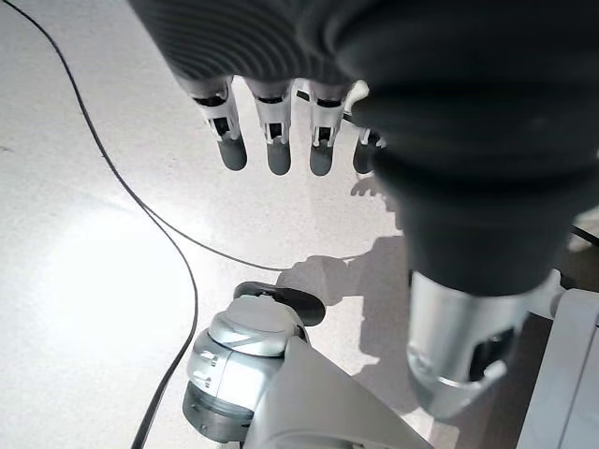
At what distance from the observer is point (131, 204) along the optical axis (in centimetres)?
54.4

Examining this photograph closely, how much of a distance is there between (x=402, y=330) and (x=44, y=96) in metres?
0.841

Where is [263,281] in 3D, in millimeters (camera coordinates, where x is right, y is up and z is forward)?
(-65, -69, 587)

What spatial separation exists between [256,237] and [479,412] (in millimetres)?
615

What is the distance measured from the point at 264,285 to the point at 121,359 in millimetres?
284

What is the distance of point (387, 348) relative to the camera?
611 mm

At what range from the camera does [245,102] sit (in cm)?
60.4

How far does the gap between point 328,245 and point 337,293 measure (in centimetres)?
10.3

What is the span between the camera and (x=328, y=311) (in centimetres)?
60.7

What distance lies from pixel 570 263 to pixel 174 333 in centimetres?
89.1

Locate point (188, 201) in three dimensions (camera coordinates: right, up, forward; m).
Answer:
(-0.210, 0.090, 0.568)

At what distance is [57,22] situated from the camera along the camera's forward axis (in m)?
0.564

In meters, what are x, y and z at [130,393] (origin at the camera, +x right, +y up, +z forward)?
(-0.292, -0.259, 0.515)

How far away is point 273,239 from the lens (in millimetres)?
593

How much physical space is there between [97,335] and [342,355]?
1.525ft

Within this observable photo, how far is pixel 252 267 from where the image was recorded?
58.3 centimetres

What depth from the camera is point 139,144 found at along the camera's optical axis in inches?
22.14

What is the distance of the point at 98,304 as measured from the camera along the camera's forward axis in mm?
523
